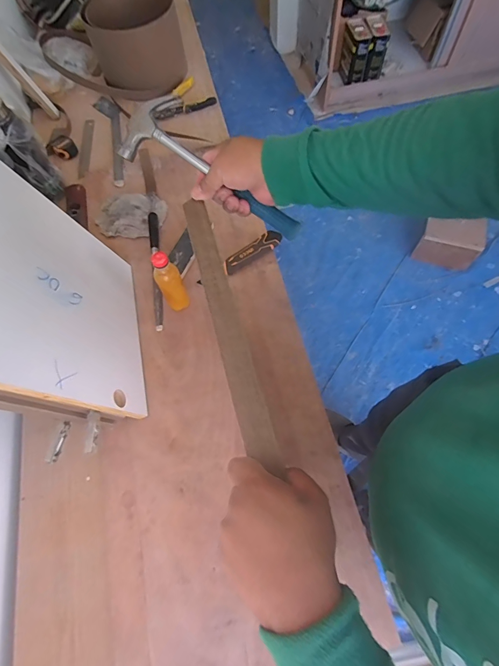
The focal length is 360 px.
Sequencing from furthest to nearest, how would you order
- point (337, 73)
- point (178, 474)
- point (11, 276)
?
point (337, 73)
point (178, 474)
point (11, 276)

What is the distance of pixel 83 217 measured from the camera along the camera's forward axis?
969mm

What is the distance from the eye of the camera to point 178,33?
1153 millimetres

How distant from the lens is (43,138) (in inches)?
45.05

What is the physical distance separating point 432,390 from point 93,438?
545 millimetres

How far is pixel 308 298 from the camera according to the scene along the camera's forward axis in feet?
4.989

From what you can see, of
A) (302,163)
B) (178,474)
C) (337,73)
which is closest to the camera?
(302,163)

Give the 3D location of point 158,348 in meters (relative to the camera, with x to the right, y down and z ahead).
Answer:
(-0.202, 0.035, 0.809)

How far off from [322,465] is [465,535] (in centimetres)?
47.1

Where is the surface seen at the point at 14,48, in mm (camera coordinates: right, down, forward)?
(-699, -847, 1087)

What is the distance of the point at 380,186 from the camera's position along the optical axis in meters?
0.357

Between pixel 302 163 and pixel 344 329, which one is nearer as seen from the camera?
pixel 302 163

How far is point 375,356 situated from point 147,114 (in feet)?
3.906

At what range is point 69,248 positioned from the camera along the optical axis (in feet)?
2.265

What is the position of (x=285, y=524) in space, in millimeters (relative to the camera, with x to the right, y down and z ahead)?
(27, 142, 271)

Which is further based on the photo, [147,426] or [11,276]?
[147,426]

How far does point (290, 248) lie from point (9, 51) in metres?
1.149

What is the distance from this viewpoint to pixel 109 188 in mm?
1028

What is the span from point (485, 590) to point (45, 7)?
180.8cm

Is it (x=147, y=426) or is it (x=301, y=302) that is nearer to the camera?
(x=147, y=426)

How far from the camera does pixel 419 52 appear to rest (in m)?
1.916

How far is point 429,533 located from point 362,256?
1.470 metres

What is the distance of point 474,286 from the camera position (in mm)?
1481
